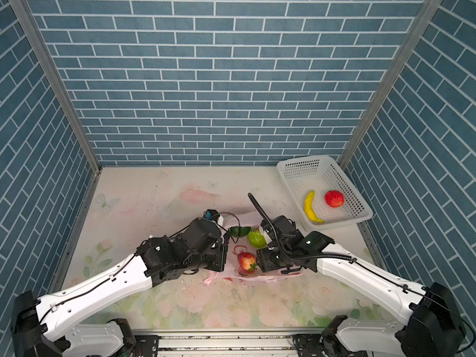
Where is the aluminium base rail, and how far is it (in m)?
(229, 348), 0.765 m
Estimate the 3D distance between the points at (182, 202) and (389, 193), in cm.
79.5
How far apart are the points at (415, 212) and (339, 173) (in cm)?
32.3
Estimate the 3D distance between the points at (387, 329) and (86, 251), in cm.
93.4
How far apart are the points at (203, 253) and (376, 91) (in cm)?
93.2
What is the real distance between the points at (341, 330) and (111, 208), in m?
0.909
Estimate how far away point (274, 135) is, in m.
1.140
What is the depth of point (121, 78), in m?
0.943
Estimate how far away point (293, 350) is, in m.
0.764
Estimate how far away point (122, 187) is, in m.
1.172
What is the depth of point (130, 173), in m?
1.237
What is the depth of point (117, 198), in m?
1.120
